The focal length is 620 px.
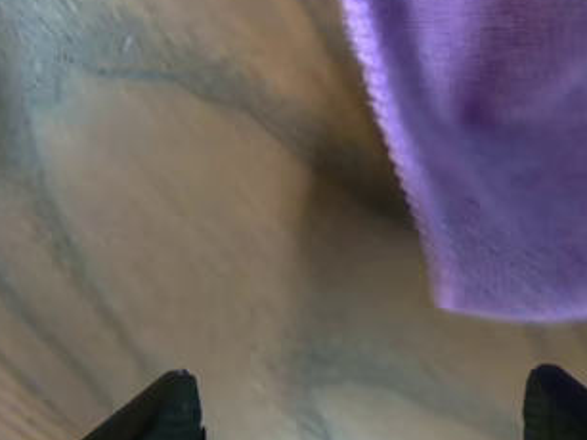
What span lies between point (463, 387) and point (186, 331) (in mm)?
78

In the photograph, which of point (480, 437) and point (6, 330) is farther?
point (480, 437)

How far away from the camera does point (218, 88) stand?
12.2 centimetres

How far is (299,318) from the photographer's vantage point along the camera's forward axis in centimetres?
15.0

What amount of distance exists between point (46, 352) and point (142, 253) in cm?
3.3

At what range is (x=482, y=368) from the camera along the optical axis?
168mm

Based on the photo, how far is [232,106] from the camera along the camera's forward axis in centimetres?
12.4

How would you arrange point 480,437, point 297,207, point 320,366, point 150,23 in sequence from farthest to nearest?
point 480,437
point 320,366
point 297,207
point 150,23

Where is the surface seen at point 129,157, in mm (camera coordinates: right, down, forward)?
(-32, -12, 126)

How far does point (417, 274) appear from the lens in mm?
150

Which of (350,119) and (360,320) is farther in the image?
(360,320)

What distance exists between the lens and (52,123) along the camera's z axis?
121 millimetres

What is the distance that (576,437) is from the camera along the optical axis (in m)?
0.072

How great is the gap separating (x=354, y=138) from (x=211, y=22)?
1.48 inches

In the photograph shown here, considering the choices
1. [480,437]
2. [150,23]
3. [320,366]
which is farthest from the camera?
[480,437]

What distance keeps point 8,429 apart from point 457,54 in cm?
13.2

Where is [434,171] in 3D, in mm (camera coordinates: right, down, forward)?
(31, -11, 132)

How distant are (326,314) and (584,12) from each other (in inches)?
3.53

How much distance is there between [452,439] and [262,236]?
0.089m

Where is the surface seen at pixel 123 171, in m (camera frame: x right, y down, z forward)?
(-0.034, -0.010, 0.127)

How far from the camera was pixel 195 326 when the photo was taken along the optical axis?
147mm

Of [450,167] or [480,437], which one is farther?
[480,437]

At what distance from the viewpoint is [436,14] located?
0.398 ft
